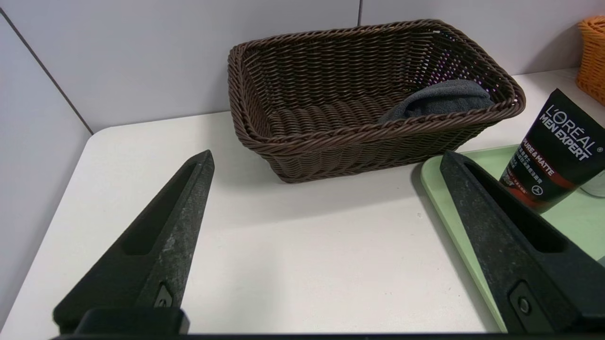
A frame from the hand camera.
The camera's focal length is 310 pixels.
Which is nearer to the camera, would you say: the tube or the cloth?
a: the tube
b: the cloth
Answer: a
Say the depth of the brown basket.
a: 272 millimetres
b: 737 millimetres
c: 165 millimetres
d: 448 millimetres
Answer: a
What's the length of the vector from the tube at (552, 151) to the cloth at (439, 98)?
a: 166 millimetres
b: 113 millimetres
Answer: b
In the real world, how long is the brown basket?
a: 524 millimetres
b: 170 millimetres
c: 97 millimetres
d: 298 millimetres
Answer: d
